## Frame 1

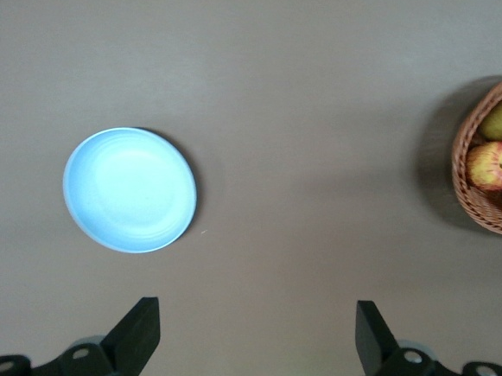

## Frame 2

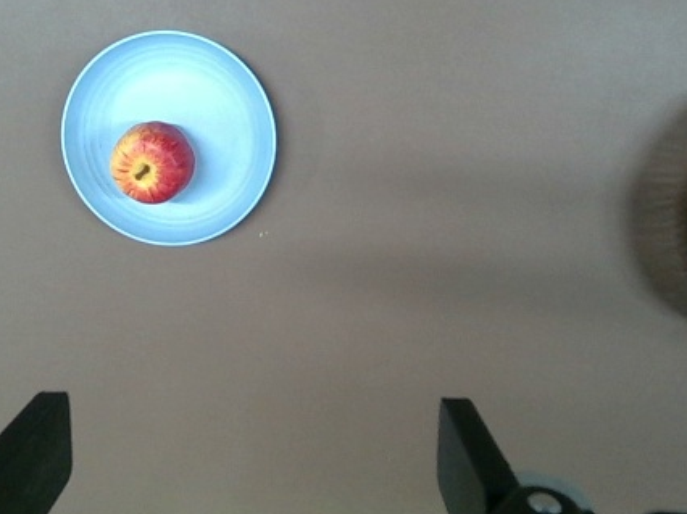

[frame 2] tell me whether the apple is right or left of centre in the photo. left
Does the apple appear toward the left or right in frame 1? right
